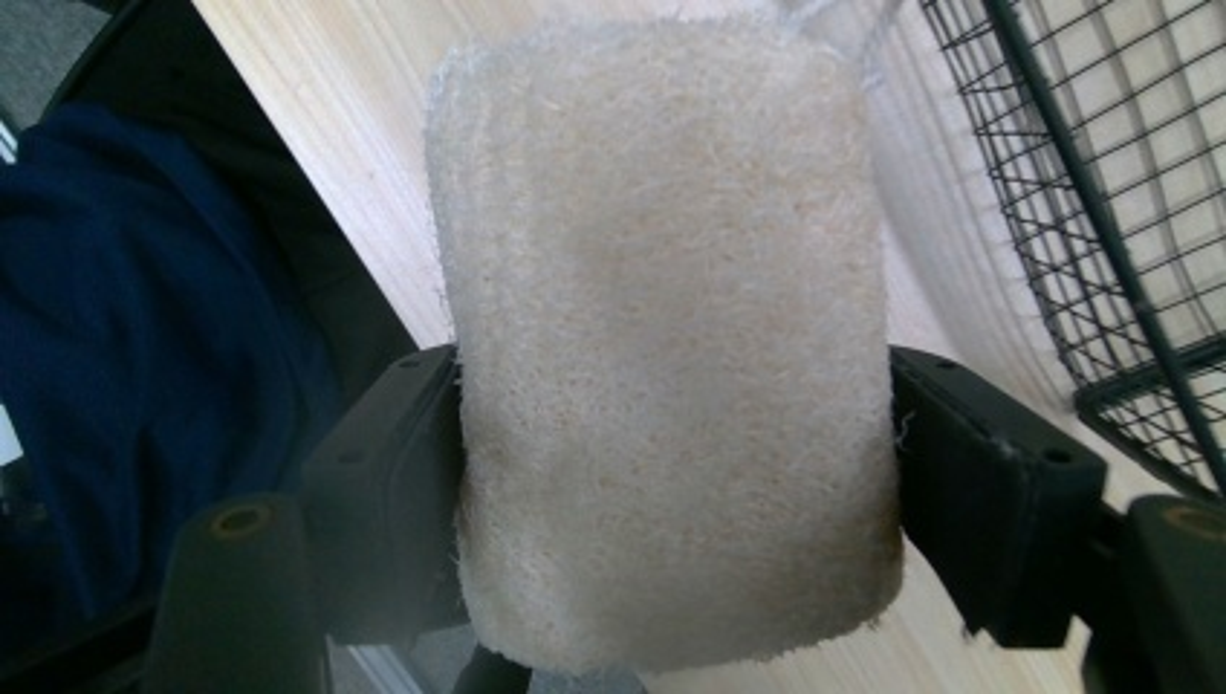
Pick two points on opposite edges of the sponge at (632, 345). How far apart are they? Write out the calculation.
Actual size ≈ 5.2 cm
Opposite edges: (460, 360), (883, 325)
Size in pixels = √((883 - 460)² + (360 - 325)²) = 424 px
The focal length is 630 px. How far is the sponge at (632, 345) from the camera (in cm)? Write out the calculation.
Distance from the camera = focal length × actual size / size in pixels = 630 × 5.2 / 424 = 7.7 cm
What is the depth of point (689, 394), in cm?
7.3
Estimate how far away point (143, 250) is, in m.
0.30
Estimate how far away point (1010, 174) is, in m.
0.19
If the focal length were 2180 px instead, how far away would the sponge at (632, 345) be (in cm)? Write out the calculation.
Distance from the camera = focal length × actual size / size in pixels = 2180 × 5.2 / 424 = 26.7 cm
